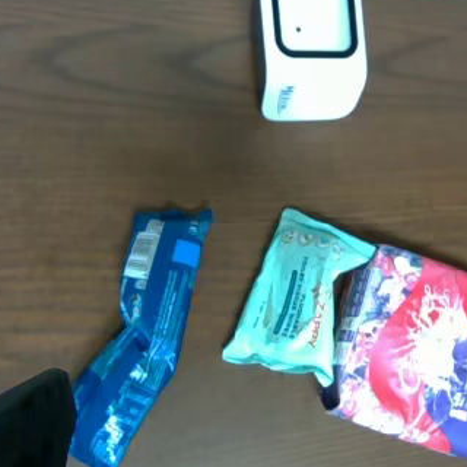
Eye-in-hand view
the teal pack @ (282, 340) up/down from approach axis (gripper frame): 0.145 m down
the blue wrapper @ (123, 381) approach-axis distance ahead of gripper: 0.158 m
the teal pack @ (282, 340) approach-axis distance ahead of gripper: 0.195 m
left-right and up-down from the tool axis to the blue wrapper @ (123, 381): 0.111 m left, 0.148 m down
